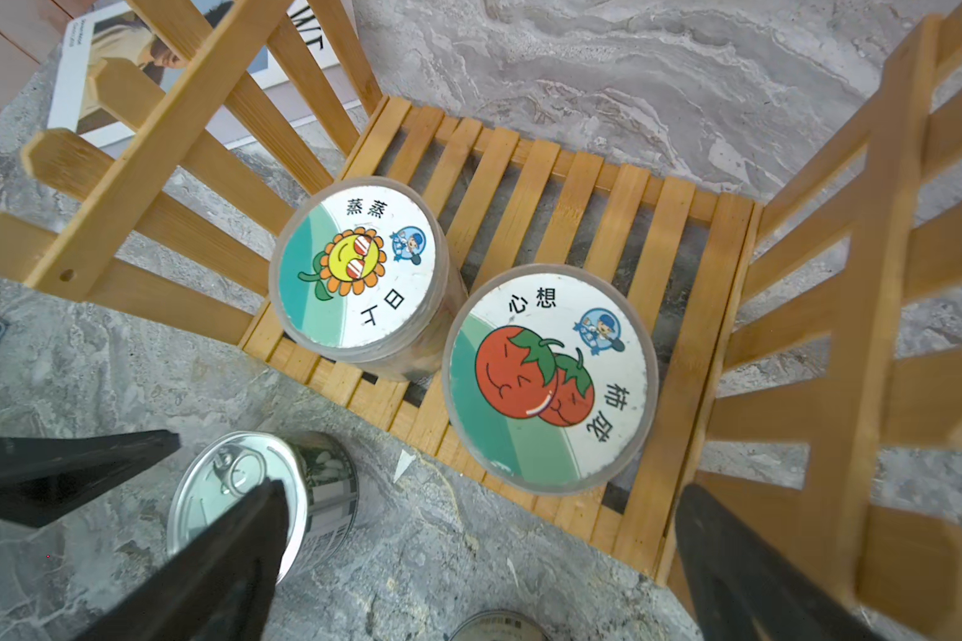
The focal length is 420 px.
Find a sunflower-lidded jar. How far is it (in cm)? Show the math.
Pixel: (365, 287)
Edges: (336, 361), (404, 185)
Size in the image = sqrt((404 - 336)**2 + (361 - 185)**2) = 189 px
Real size ~ 8.2 cm
Distance = focal length * real size / size in the image = 420 * 8.2 / 189 = 18.2 cm
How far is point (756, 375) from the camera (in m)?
0.248
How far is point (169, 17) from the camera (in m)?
0.177
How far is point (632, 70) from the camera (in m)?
0.337
